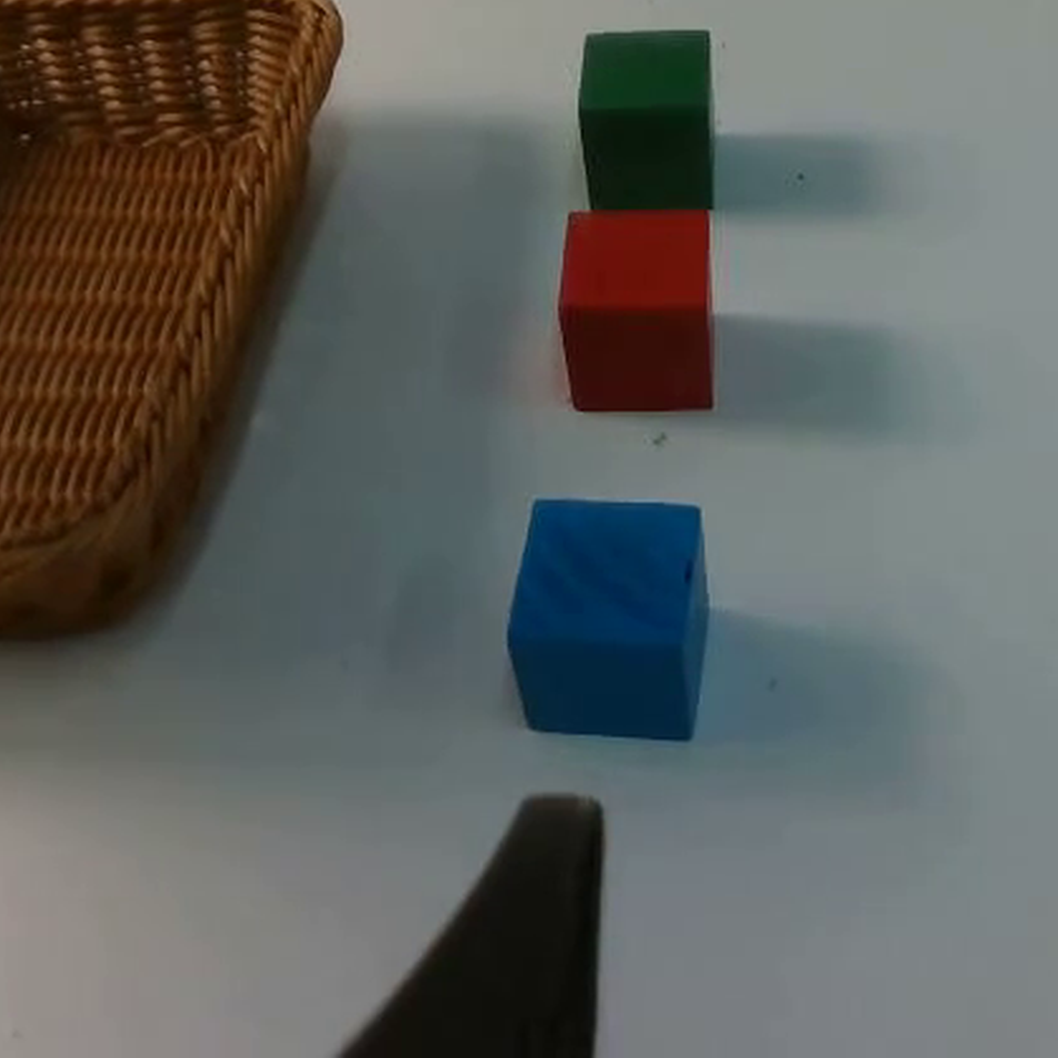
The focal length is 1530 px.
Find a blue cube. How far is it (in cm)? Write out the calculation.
Pixel: (607, 617)
Opposite edges: (604, 734), (612, 502)
Size in pixels = √((612 − 604)² + (734 − 502)²) = 232 px
Physical size ≈ 6.8 cm
Depth = focal length × physical size ÷ size in pixels = 1530 × 6.8 ÷ 232 = 44.8 cm
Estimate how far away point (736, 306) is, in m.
0.571
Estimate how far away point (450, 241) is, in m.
0.607
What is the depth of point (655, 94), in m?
0.577
